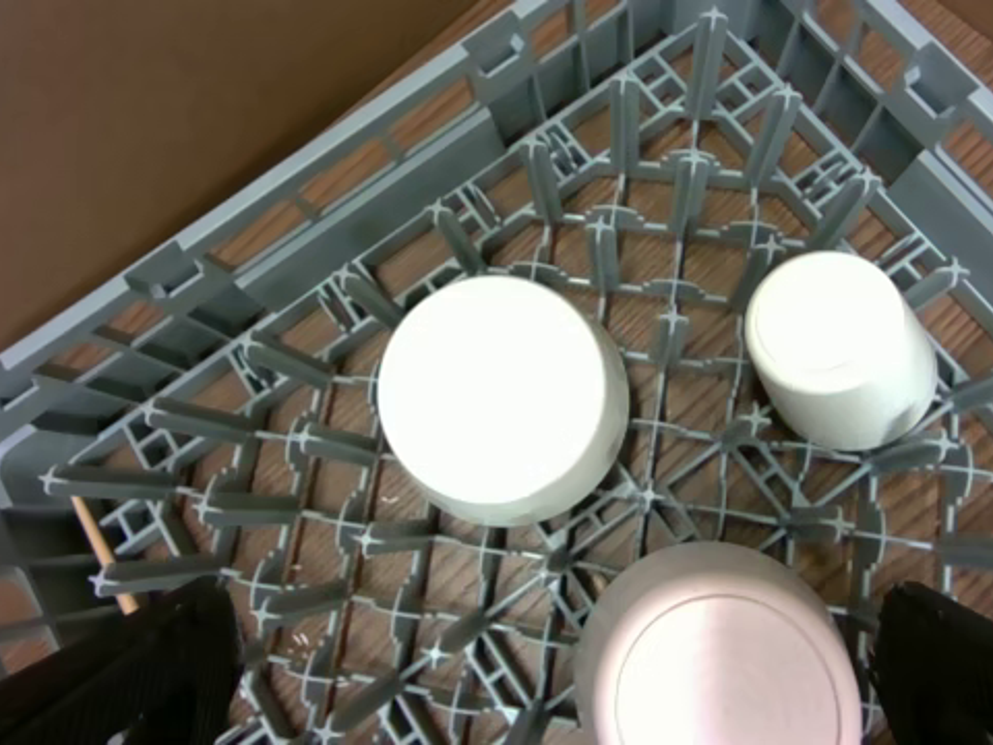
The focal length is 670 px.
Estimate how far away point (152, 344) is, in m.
0.35
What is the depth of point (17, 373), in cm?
30.8
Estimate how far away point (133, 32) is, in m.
0.31
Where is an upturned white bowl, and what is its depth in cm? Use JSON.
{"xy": [499, 394], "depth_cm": 28.0}
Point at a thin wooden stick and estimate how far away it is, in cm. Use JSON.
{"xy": [96, 543], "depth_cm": 36.3}
